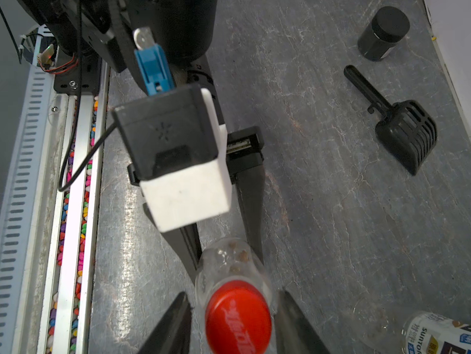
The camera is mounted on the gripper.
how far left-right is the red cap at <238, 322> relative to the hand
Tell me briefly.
Something like 0.2 cm to the right.
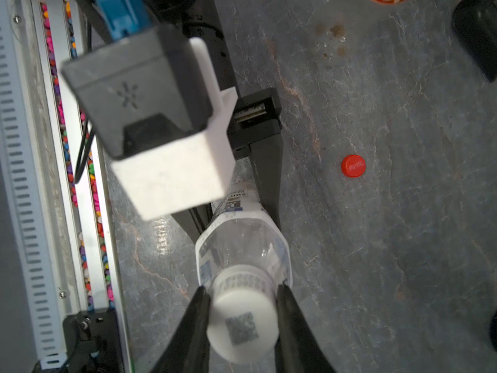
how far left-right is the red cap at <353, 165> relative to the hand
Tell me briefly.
Something like 15.1 cm to the right.
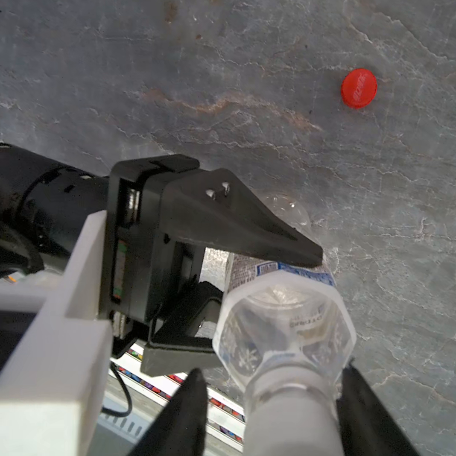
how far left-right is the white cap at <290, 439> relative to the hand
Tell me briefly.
Something like 0.4 cm to the right.
